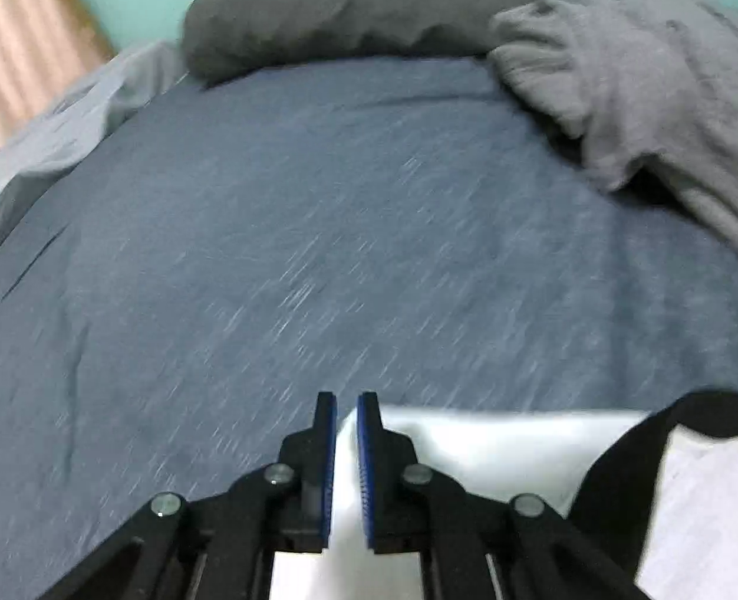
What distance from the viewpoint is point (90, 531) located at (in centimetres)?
13.3

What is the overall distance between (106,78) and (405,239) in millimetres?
1040

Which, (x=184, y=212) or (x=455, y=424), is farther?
(x=184, y=212)

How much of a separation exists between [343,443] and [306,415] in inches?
0.99

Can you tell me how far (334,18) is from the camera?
1.313ft

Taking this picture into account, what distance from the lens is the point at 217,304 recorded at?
22.0 cm

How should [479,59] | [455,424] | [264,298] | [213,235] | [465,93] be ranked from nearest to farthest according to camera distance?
[455,424], [264,298], [213,235], [465,93], [479,59]

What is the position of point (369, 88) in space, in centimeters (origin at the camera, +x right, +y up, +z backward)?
(0.4, 24.8, -37.5)

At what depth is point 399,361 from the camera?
6.79 inches

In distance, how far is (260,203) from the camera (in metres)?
0.277

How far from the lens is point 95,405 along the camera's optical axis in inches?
7.43

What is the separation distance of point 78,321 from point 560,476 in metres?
0.362

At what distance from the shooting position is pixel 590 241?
19.5cm

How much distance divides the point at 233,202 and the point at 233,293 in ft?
0.356

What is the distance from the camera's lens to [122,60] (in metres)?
0.703

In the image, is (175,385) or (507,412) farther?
(175,385)

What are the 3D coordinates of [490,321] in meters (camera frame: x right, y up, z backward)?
(0.061, -0.010, -0.176)

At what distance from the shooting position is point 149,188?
361 millimetres

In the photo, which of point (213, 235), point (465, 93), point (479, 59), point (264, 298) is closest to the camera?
point (264, 298)

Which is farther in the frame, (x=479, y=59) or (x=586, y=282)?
(x=479, y=59)

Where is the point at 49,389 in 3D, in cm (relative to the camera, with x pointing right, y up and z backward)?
(-26.1, -7.2, -20.5)

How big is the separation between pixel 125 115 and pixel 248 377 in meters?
0.854

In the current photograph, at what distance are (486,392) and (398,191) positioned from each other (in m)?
0.154
